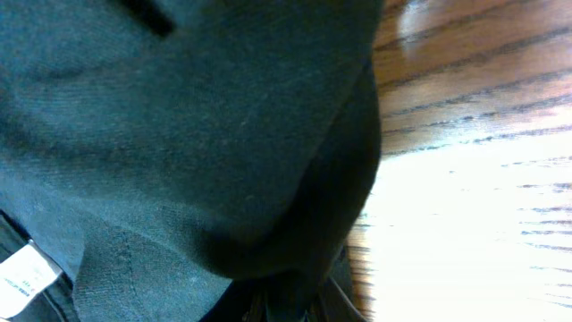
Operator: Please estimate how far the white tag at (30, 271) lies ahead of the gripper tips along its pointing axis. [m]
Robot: 0.051 meters ahead.
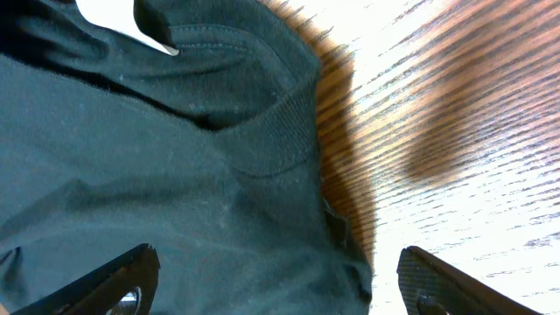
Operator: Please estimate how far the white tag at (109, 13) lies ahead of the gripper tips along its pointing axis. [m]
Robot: 0.058 meters ahead.
